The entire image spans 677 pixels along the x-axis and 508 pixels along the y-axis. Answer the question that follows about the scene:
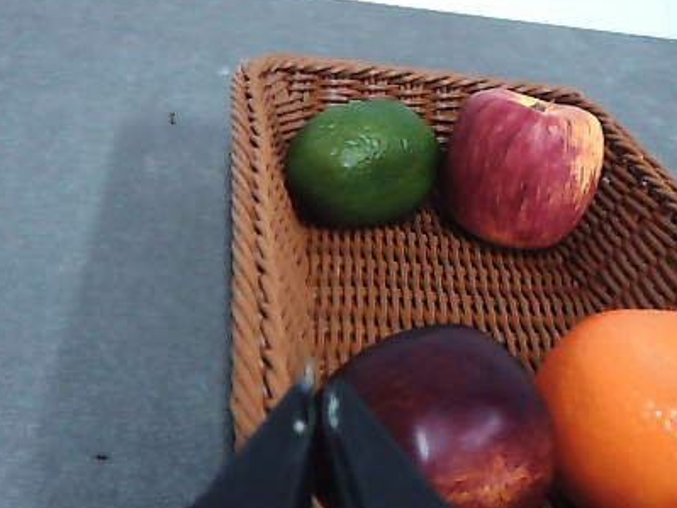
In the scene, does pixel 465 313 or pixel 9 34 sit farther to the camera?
pixel 9 34

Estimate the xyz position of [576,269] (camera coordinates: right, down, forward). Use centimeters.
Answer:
(11.3, 0.7, 37.0)

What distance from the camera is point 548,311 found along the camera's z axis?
342 mm

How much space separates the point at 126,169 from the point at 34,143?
2.05 inches

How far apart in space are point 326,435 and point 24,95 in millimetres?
404

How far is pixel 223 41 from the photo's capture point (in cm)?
57.3

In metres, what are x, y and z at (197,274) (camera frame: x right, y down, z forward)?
(-0.062, 0.009, 0.338)

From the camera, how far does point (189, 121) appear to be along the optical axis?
1.495ft

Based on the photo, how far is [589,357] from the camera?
0.236m

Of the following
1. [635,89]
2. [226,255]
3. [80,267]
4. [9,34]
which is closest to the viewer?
[80,267]

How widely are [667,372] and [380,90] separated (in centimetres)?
22.6

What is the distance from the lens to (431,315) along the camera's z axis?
1.069 feet

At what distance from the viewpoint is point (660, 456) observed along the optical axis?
0.698ft

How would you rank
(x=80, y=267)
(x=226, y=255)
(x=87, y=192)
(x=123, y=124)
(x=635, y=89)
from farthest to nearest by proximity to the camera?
(x=635, y=89) > (x=123, y=124) > (x=87, y=192) > (x=226, y=255) > (x=80, y=267)

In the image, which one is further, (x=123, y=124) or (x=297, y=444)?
(x=123, y=124)

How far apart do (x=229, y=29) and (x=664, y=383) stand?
466 mm

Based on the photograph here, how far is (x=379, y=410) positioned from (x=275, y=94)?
0.224 meters

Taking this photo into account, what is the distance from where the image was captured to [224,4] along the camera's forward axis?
648 millimetres

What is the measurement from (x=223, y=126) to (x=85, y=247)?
14.5cm

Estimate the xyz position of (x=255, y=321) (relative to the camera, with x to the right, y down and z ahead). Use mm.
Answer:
(-24, 20, 222)

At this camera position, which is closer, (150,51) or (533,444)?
(533,444)

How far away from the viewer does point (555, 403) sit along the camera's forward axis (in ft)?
0.767

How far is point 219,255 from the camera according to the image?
0.351 m
